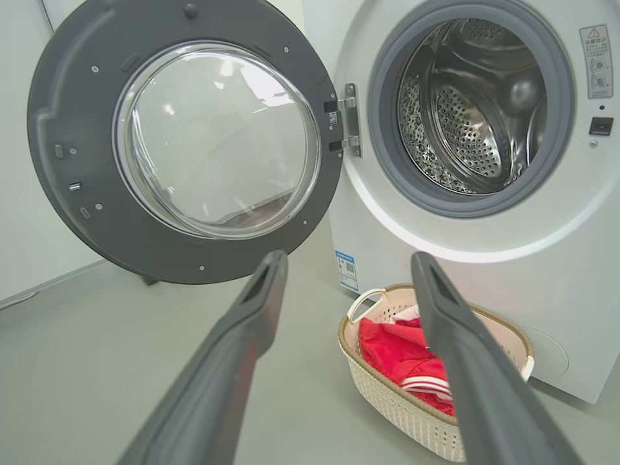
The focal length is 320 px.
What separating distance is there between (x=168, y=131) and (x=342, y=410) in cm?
57.7

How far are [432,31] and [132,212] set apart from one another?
0.52 metres

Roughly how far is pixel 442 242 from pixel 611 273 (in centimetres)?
26.1

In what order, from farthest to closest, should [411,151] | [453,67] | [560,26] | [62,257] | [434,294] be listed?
1. [62,257]
2. [411,151]
3. [453,67]
4. [560,26]
5. [434,294]

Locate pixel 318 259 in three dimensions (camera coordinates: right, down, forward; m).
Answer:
(0.031, 0.100, 1.139)

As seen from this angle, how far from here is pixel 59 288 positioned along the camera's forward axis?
124.1 cm

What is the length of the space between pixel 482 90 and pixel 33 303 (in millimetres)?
1499

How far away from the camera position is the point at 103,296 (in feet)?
3.70

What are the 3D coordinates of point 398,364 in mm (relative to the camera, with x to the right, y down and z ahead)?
(163, 243, 554)

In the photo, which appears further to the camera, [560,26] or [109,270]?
[109,270]

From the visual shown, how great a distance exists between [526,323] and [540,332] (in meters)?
0.03

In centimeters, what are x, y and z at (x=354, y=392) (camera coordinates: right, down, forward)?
(9.2, 33.5, 62.9)

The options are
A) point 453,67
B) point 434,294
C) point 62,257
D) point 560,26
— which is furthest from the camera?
point 62,257

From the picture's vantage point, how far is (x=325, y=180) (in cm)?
66.2

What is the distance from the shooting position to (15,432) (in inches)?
25.53

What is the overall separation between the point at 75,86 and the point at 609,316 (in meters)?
0.79

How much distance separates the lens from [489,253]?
53.2 cm

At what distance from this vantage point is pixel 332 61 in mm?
618

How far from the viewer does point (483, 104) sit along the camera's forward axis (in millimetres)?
483

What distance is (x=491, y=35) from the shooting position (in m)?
0.43

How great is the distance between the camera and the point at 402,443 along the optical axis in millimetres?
518

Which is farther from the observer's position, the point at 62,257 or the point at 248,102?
the point at 62,257

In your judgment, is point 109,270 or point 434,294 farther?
point 109,270
